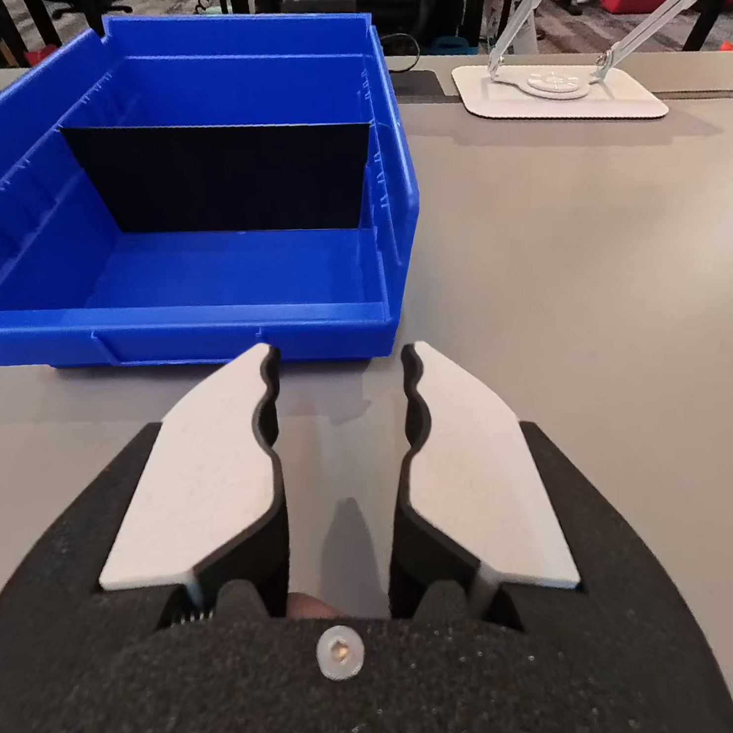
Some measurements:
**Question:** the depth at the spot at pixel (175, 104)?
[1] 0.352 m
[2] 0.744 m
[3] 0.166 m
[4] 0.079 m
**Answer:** [1]

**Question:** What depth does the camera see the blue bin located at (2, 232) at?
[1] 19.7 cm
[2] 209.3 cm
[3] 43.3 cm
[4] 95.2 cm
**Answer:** [1]

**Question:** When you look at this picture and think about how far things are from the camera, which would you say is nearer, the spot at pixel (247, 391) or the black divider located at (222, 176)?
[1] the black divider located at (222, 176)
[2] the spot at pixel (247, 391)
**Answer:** [2]

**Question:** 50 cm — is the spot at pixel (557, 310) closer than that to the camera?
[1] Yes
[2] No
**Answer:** [1]

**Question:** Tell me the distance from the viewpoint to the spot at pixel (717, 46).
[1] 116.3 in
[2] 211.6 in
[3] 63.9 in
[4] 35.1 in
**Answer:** [1]

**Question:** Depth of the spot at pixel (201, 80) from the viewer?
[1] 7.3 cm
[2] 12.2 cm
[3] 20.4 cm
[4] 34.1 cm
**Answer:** [4]

